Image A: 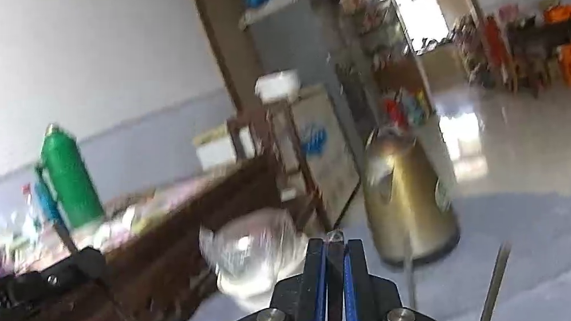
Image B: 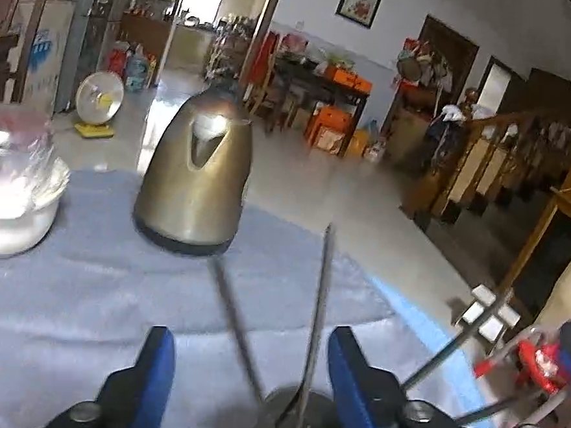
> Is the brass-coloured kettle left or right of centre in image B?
left
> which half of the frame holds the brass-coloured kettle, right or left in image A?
right
